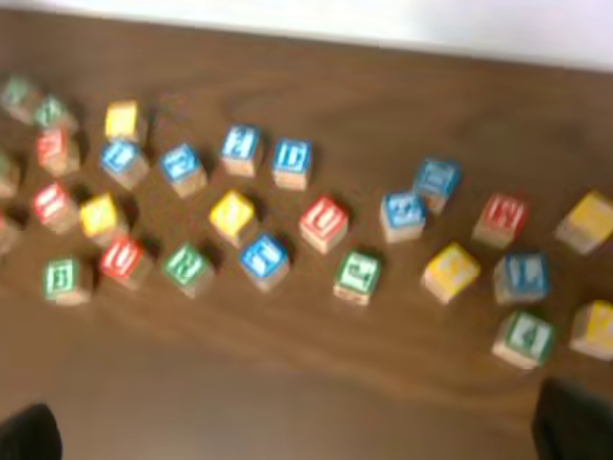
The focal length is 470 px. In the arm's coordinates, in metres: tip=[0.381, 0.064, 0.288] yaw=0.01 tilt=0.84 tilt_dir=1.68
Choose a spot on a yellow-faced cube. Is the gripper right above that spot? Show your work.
Yellow-faced cube: at (452, 271)
Going straight down, the gripper lands at: (325, 450)
Offset right in the image ≈ 0.104 m
Offset up in the image ≈ 0.131 m
Image right, in the arm's axes = (cos(yaw), sin(yaw)) = (cos(0.01), sin(0.01)) = (1.000, 0.010)
Image up, in the arm's axes = (-sin(yaw), cos(yaw)) = (-0.010, 1.000)
Move = offset right · image right + offset up · image up = 0.104 · (1.000, 0.010) + 0.131 · (-0.010, 1.000) = (0.103, 0.132) m
Goal = tip + move = (0.381, 0.064) + (0.103, 0.132) = (0.484, 0.196) m
Length of the move = √(0.103² + 0.132²) = 0.167 m
Lined up (within 0.02 m)? 0.167 ≥ 0.02, so no
